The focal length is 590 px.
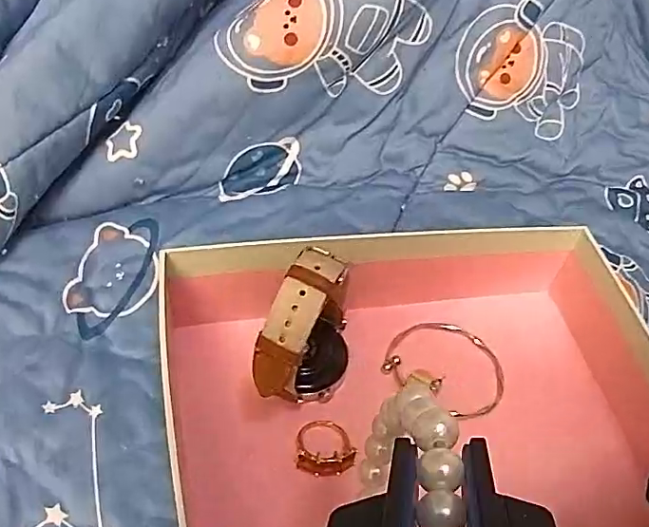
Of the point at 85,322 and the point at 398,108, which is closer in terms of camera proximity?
the point at 85,322

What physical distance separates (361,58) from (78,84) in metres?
0.15

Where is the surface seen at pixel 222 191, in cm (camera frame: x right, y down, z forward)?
(-5.6, -3.9, 31.5)

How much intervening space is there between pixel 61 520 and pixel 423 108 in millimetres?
285

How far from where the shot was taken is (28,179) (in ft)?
0.80

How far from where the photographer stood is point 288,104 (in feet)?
1.00

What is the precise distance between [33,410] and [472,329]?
203mm

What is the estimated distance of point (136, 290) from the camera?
0.26m

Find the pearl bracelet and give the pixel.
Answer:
(441,470)

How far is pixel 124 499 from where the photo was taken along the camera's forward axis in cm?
19.4

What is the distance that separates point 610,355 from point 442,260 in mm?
92

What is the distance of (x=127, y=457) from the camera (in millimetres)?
206

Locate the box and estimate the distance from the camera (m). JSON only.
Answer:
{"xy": [628, 321], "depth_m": 0.234}

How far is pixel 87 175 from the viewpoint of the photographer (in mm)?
282

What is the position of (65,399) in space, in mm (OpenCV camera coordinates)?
(-107, 52, 216)

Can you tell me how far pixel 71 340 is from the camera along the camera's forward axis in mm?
236

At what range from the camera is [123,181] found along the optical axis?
28.7 cm

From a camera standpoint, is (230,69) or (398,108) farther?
(398,108)

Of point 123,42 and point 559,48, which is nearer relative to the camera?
point 123,42
